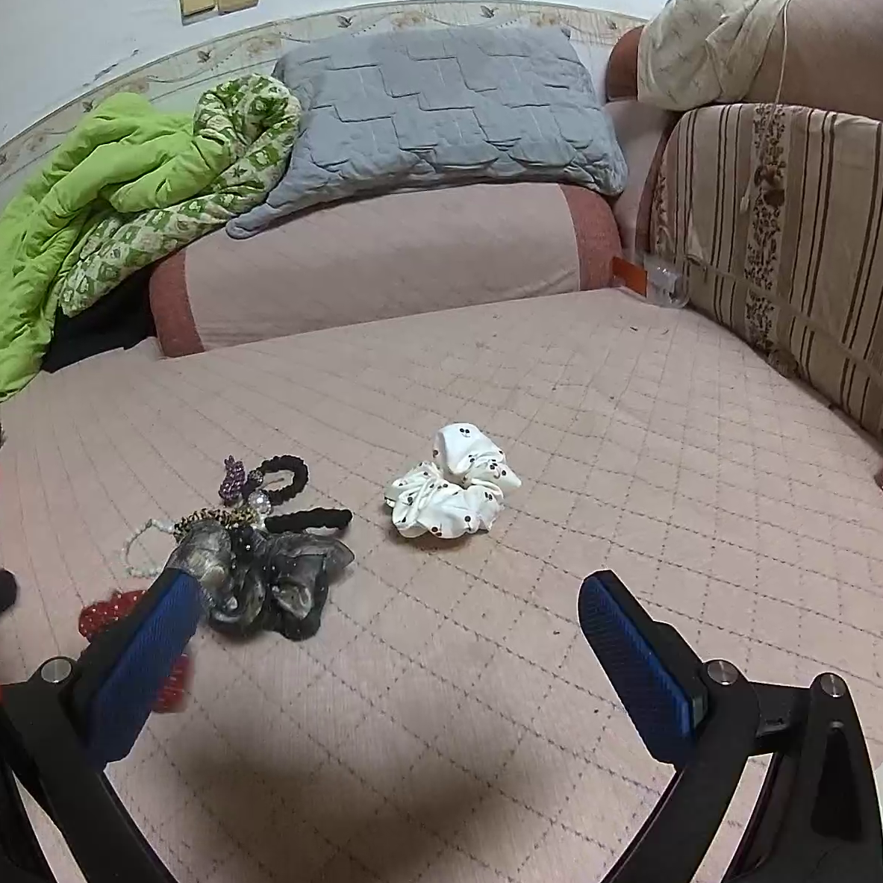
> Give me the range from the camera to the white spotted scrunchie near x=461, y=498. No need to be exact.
It's roughly 27 cm from the lens.
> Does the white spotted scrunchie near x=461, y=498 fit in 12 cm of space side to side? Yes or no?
yes
